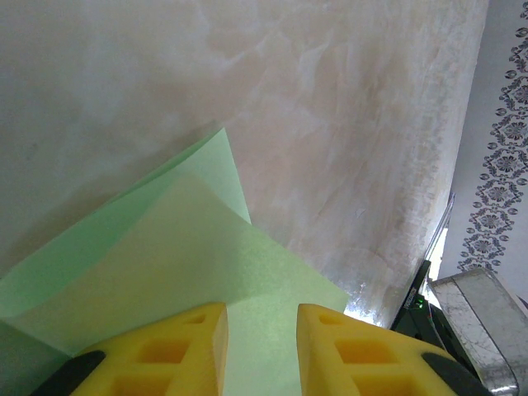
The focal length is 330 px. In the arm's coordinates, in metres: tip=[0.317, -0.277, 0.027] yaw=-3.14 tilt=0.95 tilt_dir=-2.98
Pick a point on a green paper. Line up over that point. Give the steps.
Green paper: at (191, 253)
Spot straight below the gripper: (233, 305)
Error right in the picture ≈ -0.014 m
Error up in the picture ≈ 0.023 m
Picture right, in the arm's axes = (cos(yaw), sin(yaw)) = (cos(-3.14), sin(-3.14)) = (-1.000, -0.002)
Picture up, in the arm's axes = (-sin(yaw), cos(yaw)) = (0.002, -1.000)
Move = error right × picture right + error up × picture up = -0.014 × (-1.000, -0.002) + 0.023 × (0.002, -1.000) = (0.014, -0.023) m
Goal = tip + move = (0.317, -0.277) + (0.014, -0.023) = (0.331, -0.300) m
Distance to move = √(0.014² + (-0.023)²) = 0.027 m
Lined up already (within 0.02 m)? 0.027 ≥ 0.02, so no
